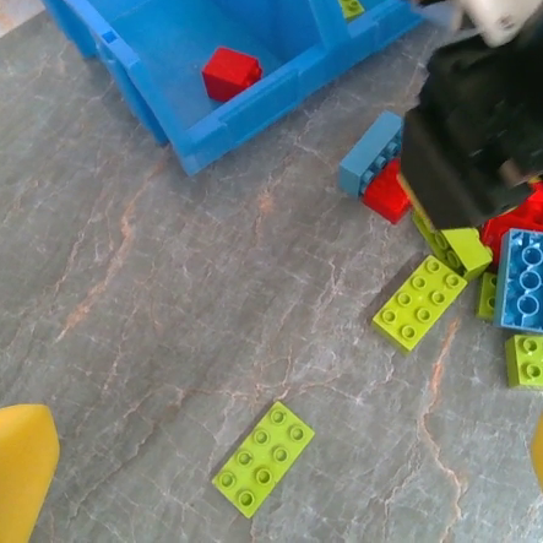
Relative to the gripper's fingertips, the more distant of the long blue brick near (379, 145) and the yellow-green lego near (275, 444) is the long blue brick.
Which way the green brick near (536, 359) moves to reach the yellow-green lego near (275, 444), left or right in the image: left.
Vertical direction of the yellow-green lego near (275, 444) from the green brick near (536, 359) in the frame: down
